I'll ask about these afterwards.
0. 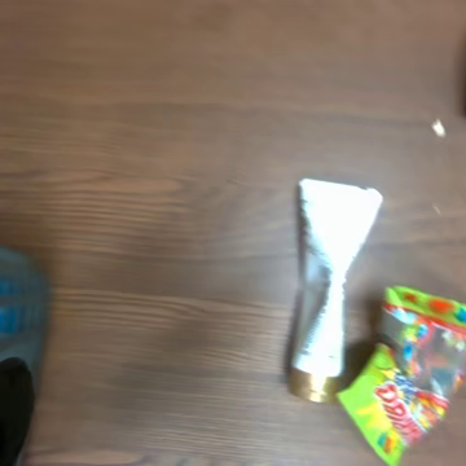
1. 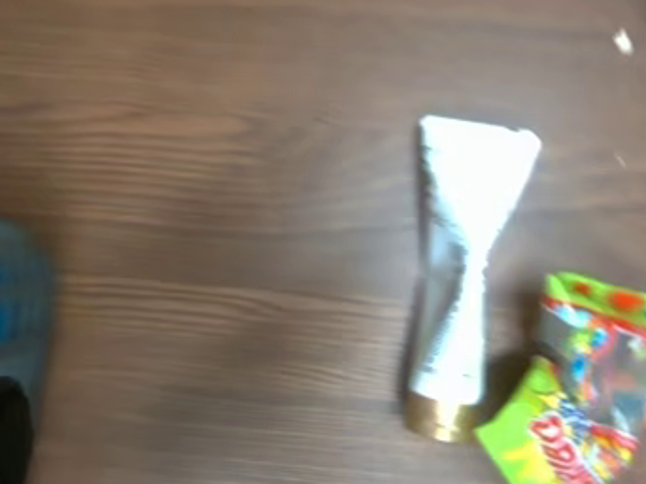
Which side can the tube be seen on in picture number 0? Right.
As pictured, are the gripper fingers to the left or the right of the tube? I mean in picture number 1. Left.
